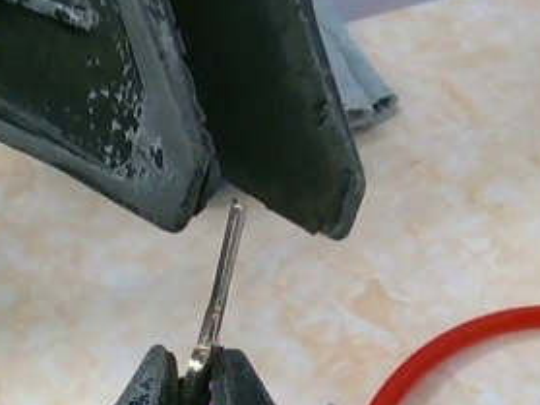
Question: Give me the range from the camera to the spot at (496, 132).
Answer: 56.4 cm

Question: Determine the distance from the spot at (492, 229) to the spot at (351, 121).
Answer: 13.3 cm

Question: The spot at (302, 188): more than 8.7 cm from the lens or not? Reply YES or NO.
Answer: YES

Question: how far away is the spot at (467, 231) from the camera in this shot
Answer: 49.2 cm

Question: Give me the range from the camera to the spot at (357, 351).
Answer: 43.2 cm

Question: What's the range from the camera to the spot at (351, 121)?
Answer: 56.2 cm

